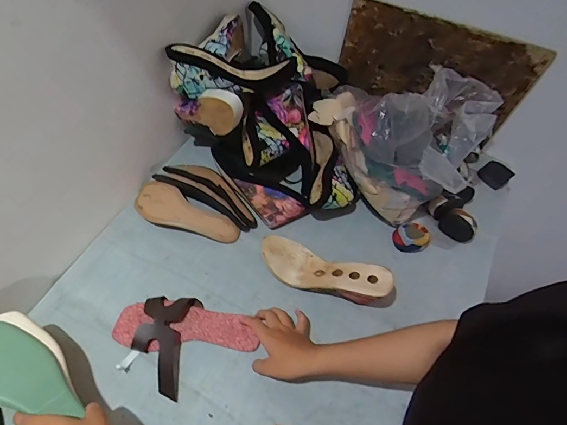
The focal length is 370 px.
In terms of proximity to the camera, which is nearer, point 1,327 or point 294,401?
point 1,327

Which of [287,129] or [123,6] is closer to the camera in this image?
[123,6]

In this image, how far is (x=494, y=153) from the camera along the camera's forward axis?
0.833 m

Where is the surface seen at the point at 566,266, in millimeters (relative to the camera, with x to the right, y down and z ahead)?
(672, 129, 940)

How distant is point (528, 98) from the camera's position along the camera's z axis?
2.345 feet

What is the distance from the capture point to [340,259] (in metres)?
0.719

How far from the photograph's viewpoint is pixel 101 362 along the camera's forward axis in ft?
1.874

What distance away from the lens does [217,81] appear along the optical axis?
0.650 m

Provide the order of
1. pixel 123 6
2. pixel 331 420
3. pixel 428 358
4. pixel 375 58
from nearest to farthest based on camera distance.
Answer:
1. pixel 428 358
2. pixel 123 6
3. pixel 331 420
4. pixel 375 58

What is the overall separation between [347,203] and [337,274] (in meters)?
0.147

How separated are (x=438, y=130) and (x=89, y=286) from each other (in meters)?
0.751

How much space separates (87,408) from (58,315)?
0.226 metres

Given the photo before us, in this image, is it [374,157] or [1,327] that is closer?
[1,327]

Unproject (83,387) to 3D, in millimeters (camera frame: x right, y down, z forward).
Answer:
(-315, 276, 555)

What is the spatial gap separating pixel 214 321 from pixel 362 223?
0.352 metres

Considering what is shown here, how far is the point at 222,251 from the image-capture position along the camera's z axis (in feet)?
2.313

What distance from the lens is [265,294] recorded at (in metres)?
0.665

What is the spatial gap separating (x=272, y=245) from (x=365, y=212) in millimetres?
216

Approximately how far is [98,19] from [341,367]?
1.887ft

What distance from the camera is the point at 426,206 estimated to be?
0.761 metres

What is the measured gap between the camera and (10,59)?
408 mm

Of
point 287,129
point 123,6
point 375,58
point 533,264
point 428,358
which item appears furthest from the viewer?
point 533,264

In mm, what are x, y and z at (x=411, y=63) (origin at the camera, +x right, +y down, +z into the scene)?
(262, -309, 786)
